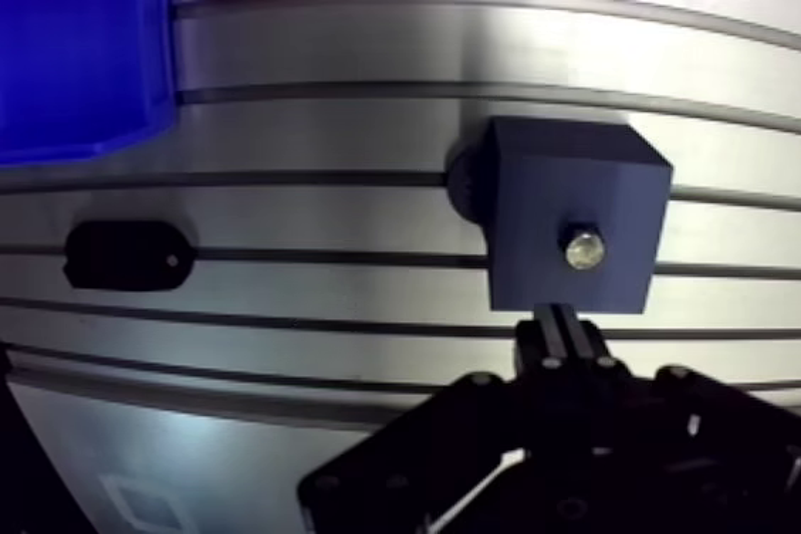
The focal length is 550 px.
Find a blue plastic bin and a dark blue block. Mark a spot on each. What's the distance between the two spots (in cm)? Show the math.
Blue plastic bin: at (87, 88), depth ≈ 26.2 cm
Dark blue block: at (584, 176), depth ≈ 21.9 cm
Difference in the image plane ≈ 28.7 cm
Depth difference = 26.2 - 21.9 = 4.3 cm
Distance = √(difference in the image plane² + depth difference²) = √(28.7² + 4.3²) = 29.0 cm
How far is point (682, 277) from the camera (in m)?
0.322
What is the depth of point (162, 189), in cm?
29.7
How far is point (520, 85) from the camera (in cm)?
27.1
